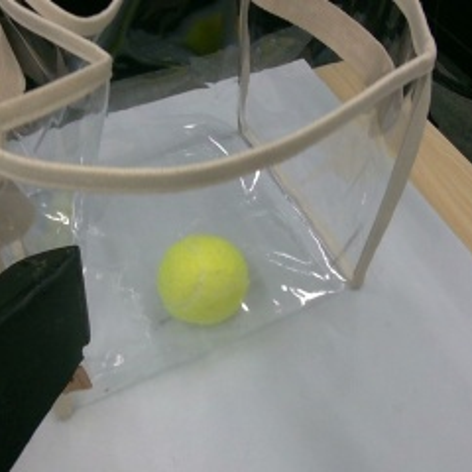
To reach the tennis ball, which is stationary, would the bag near (219, 140) move closer to the camera or farther from the camera? closer
Is the tennis ball narrow enough to fit in a gripper that opens to 15 cm? True or false? true
Determine whether the tennis ball is down or up from the bag near (219, 140) in the image. down
